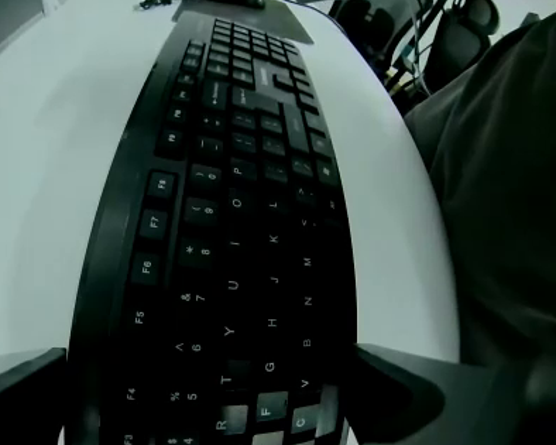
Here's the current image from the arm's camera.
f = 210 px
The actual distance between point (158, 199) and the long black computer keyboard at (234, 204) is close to 1.7 in.
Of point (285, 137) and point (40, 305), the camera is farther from point (285, 137).
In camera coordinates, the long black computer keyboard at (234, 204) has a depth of 4.7 in.
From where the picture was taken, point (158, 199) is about 3.9 in away.
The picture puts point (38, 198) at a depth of 3.2 in.
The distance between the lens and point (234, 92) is 5.7 in.
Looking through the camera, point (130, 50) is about 6.3 in away.
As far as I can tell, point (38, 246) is 2.9 in from the camera.
